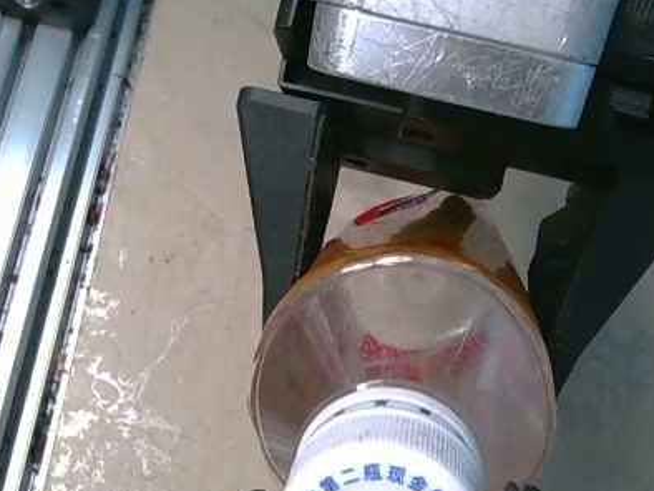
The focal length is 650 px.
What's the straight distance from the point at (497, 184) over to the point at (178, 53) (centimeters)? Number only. 31.3
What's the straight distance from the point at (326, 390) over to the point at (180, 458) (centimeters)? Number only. 24.9
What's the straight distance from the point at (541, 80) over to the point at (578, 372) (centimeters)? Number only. 35.7
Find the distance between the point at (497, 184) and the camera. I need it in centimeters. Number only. 19.0
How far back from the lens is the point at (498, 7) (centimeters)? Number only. 8.8
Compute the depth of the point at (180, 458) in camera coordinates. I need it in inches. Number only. 13.8
